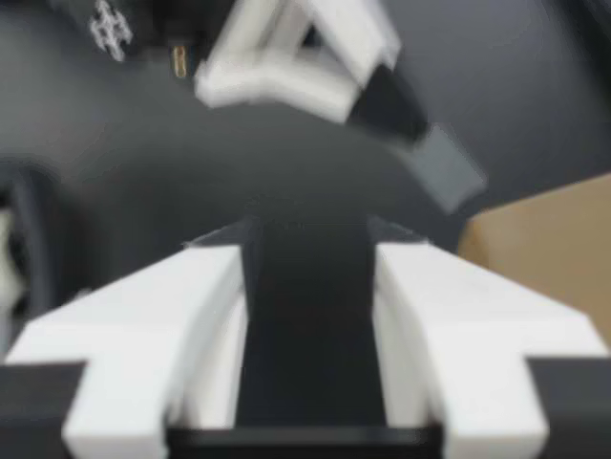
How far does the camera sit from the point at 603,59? About 410 mm
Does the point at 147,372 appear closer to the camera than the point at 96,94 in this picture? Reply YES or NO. YES
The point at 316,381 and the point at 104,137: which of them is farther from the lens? The point at 104,137
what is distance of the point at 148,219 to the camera About 425 mm
